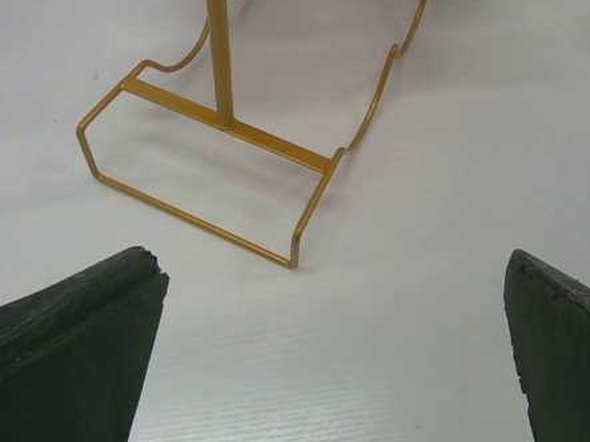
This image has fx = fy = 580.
How far must the end effector move forward until its tips are level with the gold rack at (x=217, y=119)?
Approx. 18.4cm.
Could you tell me how far to the left or right the gold rack at (x=217, y=119) is from the fingers?
Close to 8.0cm left.
